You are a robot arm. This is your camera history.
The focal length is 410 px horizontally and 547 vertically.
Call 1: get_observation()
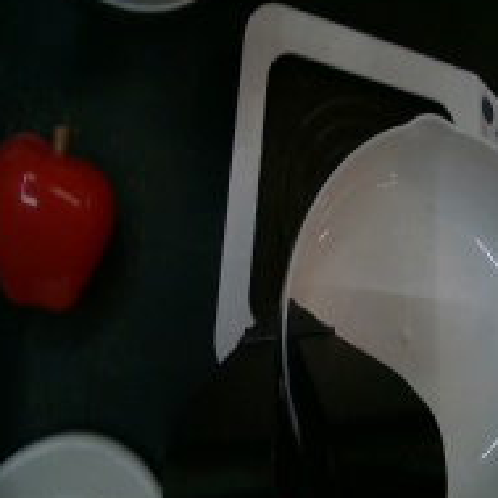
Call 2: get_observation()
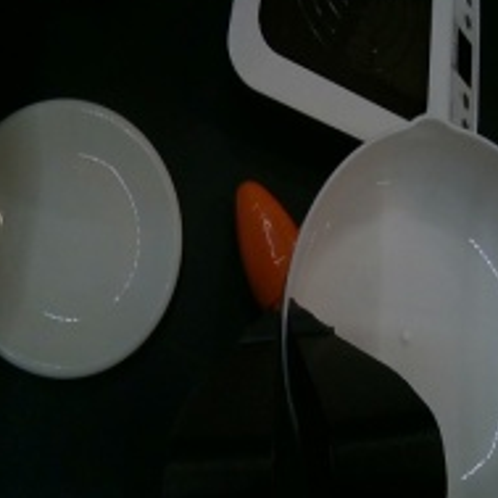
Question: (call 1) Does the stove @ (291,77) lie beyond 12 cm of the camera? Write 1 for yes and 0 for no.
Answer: 1

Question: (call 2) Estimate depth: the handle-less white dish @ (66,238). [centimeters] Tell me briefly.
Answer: About 18.2 cm.

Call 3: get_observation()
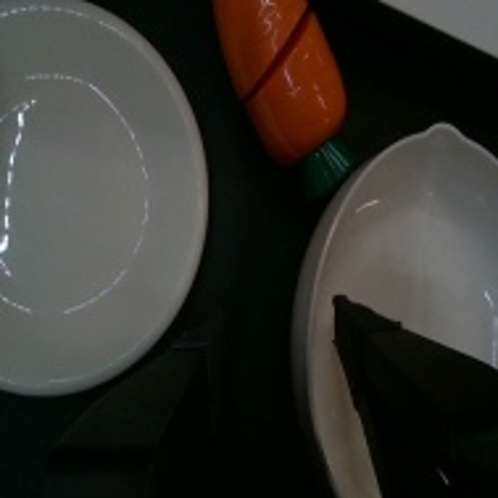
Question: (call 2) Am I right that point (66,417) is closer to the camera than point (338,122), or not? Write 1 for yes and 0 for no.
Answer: 1

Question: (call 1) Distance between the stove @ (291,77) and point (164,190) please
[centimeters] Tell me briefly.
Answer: Somewhere around 7.9 cm.

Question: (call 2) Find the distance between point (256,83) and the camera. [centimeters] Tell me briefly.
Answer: I'd say 20.1 cm.

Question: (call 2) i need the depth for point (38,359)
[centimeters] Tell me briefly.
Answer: Maybe 16.9 cm.

